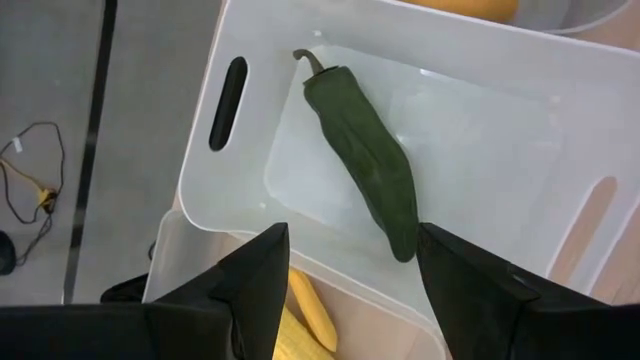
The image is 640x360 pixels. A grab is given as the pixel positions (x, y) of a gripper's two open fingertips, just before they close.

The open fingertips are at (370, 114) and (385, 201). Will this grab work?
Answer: No

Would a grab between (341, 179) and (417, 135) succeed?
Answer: Yes

